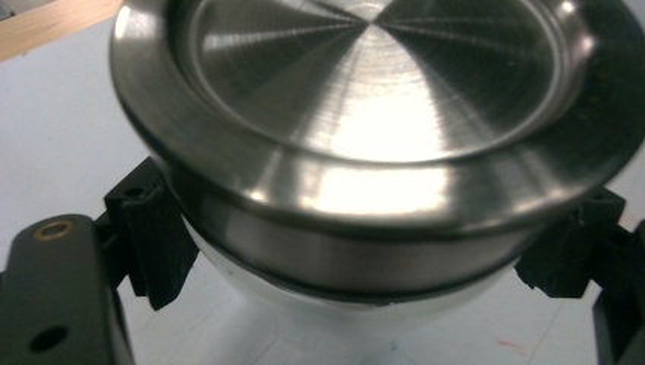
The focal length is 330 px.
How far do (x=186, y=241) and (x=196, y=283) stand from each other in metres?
0.100

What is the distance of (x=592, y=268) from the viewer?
0.076m

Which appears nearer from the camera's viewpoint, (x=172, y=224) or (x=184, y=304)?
(x=172, y=224)

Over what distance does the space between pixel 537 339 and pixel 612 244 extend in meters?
0.120

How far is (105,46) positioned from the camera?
27.2 centimetres

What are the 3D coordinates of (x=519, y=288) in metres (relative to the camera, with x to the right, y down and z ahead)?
(0.106, 0.057, 0.176)

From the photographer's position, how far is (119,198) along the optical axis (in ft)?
0.239

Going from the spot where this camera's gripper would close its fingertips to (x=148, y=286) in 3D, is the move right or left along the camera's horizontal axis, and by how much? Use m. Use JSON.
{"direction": "left", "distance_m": 0.047}

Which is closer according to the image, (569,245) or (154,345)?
(569,245)

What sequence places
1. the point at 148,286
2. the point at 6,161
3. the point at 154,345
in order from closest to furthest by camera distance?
1. the point at 148,286
2. the point at 154,345
3. the point at 6,161

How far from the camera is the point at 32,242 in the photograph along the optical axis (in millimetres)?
64

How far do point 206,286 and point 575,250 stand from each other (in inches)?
6.31

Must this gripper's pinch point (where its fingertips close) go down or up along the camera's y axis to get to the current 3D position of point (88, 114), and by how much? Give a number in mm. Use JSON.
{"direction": "up", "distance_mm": 44}

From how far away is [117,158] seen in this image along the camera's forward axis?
0.696ft

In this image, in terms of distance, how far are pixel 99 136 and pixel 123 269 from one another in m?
0.186

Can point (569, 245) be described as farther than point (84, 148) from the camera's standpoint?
No

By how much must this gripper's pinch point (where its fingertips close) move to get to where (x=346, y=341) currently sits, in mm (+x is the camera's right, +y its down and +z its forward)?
(7, 83, 54)

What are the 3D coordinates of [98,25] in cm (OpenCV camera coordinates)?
(-19.7, -13.9, 28.7)

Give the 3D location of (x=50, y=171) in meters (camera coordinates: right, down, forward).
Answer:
(-0.171, -0.007, 0.206)

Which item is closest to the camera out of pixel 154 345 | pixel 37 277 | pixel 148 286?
pixel 37 277

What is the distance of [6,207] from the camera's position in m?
0.192

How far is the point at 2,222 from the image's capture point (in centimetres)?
18.7

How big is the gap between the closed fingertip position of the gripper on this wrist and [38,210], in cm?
19.1

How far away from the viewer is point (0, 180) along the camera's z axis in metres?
0.202

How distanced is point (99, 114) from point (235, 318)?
176mm

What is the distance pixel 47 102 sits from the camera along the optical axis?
0.777ft

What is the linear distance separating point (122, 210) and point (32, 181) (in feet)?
0.611
